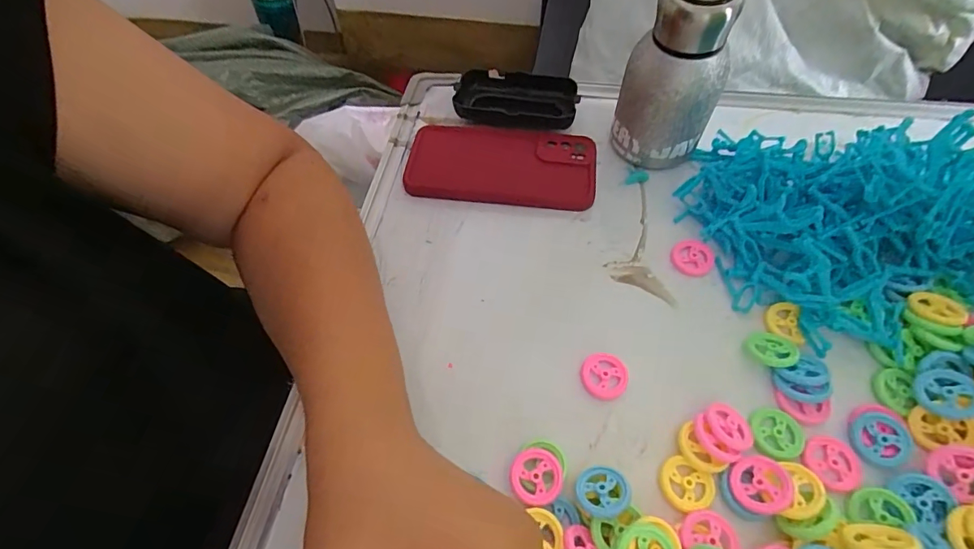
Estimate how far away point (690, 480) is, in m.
0.26
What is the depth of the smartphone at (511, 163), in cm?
38.7
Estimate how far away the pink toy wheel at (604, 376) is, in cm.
29.6
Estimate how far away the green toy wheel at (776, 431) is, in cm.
26.9
